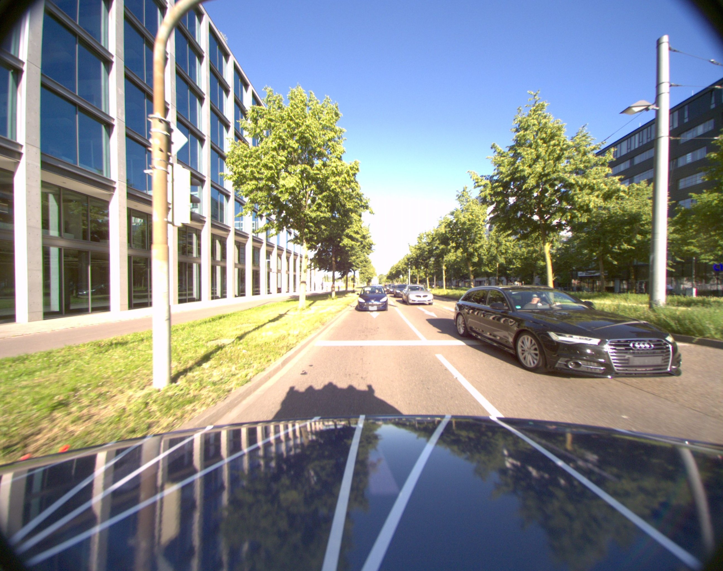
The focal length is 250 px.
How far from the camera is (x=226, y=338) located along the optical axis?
7137 mm

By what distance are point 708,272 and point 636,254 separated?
49.0 feet

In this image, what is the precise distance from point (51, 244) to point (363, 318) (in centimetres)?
1614

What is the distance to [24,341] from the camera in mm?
8179

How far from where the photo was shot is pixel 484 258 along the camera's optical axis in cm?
4889

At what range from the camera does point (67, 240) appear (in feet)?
44.5

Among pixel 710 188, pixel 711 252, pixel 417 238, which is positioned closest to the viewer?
pixel 710 188

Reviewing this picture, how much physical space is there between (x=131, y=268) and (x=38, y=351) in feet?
40.4

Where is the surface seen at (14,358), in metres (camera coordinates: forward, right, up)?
(6.48, -8.89, -1.78)

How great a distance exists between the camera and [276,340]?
22.8ft

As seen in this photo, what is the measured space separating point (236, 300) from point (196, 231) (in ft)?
23.9

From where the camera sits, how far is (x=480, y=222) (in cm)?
2081

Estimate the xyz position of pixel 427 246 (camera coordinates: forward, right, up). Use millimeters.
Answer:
(33542, 8540, 5520)

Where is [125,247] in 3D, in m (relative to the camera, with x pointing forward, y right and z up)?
(14.69, -13.74, 2.36)

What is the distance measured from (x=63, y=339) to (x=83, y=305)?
52.1 feet

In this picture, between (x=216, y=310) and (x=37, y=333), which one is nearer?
(x=37, y=333)

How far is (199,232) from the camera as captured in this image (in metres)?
24.7

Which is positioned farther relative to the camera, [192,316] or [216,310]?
[216,310]

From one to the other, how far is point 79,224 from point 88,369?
28.1 meters

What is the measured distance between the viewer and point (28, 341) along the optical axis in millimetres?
8097

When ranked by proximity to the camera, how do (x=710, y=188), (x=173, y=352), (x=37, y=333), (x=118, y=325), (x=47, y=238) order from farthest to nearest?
(x=710, y=188) → (x=47, y=238) → (x=118, y=325) → (x=37, y=333) → (x=173, y=352)

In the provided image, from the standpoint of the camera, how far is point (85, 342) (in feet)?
26.7

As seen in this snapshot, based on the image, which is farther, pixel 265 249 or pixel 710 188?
pixel 265 249
